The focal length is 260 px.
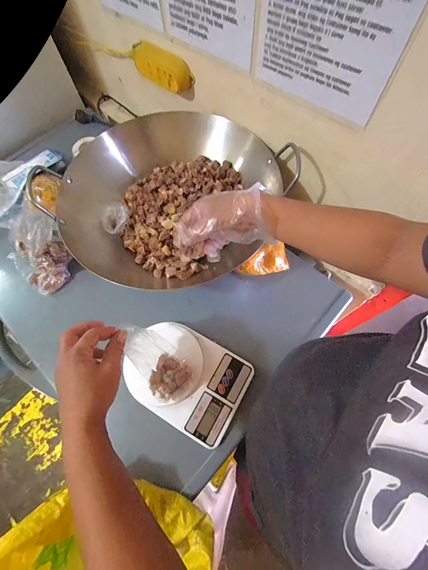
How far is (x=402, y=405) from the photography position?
0.635ft

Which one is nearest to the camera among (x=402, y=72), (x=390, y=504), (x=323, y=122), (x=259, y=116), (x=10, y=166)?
(x=390, y=504)

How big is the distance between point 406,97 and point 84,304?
2.081 ft

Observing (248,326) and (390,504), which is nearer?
(390,504)

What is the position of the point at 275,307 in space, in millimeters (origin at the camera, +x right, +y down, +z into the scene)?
(125, 46, 529)

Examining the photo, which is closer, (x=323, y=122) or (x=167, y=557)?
(x=167, y=557)

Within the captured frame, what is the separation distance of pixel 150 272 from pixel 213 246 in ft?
0.549

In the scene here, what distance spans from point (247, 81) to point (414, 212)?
1.226ft

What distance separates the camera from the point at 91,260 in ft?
1.684

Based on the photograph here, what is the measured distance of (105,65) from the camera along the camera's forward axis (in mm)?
761

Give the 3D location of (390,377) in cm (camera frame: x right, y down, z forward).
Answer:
(15.2, 8.0, 22.3)

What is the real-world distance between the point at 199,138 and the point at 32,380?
0.636 m

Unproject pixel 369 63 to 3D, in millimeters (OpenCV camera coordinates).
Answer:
(201, -287, 334)

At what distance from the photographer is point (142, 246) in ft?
1.740

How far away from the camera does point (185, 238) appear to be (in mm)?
394

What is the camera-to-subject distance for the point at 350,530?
6.45 inches

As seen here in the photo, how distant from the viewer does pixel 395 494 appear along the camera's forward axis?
161 mm

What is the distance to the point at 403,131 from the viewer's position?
13.78 inches

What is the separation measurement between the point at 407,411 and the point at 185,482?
38.0cm

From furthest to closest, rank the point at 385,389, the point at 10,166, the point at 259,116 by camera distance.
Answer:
the point at 10,166
the point at 259,116
the point at 385,389

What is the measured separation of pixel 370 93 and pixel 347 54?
5.9 cm

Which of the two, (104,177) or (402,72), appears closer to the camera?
(402,72)

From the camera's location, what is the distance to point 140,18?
0.560m
